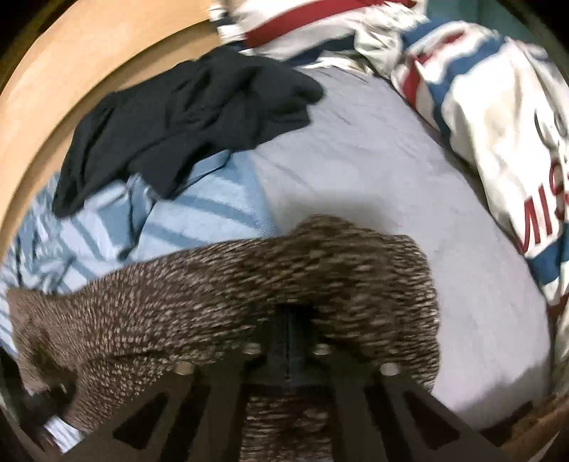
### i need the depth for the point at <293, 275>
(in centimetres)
11.4 centimetres

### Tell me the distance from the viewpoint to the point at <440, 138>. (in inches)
7.1 inches

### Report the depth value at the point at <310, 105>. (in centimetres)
20.6 centimetres

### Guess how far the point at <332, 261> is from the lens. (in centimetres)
11.2 centimetres

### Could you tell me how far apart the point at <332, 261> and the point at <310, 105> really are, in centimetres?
18.6 centimetres

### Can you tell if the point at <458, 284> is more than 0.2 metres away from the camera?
no

